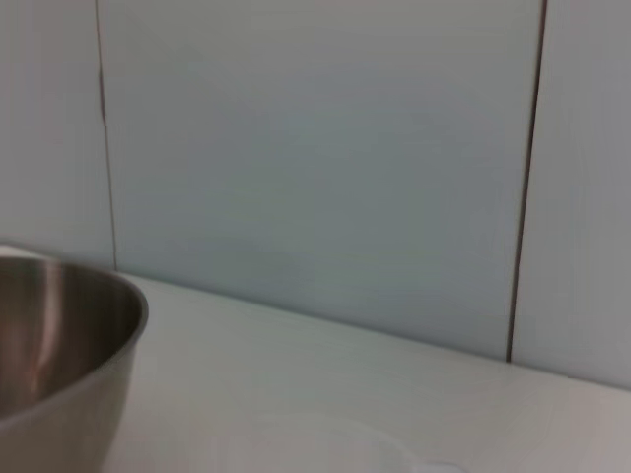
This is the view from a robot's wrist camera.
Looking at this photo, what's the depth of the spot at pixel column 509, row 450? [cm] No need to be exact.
It's about 33 centimetres away.
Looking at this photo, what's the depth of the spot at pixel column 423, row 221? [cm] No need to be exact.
It's about 44 centimetres away.
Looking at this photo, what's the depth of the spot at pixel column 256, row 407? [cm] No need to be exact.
It's about 37 centimetres away.
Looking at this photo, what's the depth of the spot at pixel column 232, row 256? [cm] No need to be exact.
It's about 54 centimetres away.
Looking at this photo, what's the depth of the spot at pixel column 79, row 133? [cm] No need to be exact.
It's about 60 centimetres away.
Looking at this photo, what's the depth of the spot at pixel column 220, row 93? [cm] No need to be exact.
It's about 51 centimetres away.
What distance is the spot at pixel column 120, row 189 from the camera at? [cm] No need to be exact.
Somewhere near 59 centimetres.
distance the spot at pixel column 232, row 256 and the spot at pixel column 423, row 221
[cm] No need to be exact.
Estimated: 19 centimetres.
